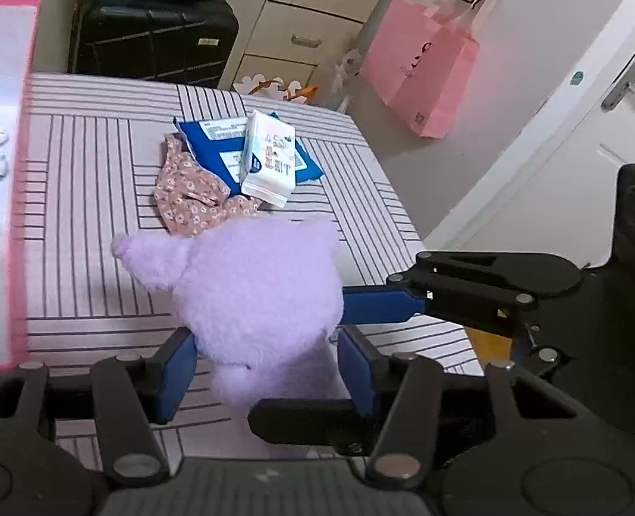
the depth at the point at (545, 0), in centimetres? about 73.4 cm
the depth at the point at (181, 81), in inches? about 35.7 in
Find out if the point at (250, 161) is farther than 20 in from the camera no
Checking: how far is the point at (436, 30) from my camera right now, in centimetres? about 93.6 cm
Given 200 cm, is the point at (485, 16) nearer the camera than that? yes
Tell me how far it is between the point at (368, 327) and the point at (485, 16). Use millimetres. about 873 mm
